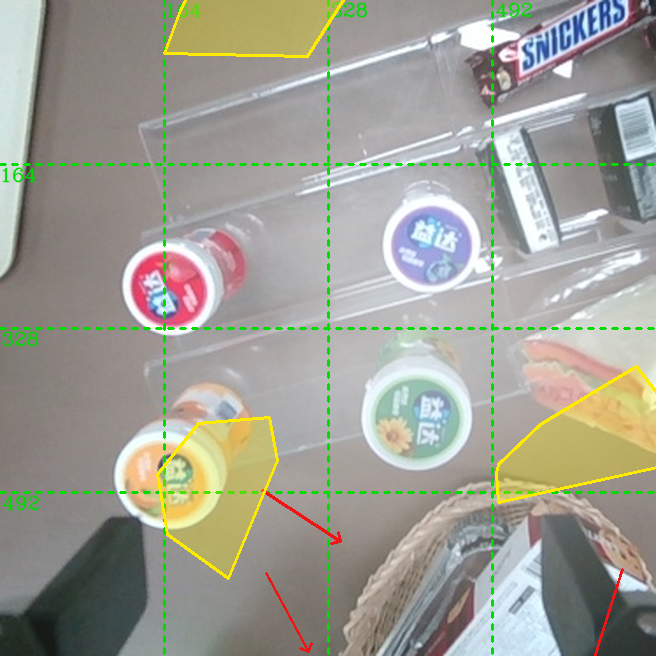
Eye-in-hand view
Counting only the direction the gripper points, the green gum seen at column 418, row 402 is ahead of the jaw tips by 17.8 centimetres.
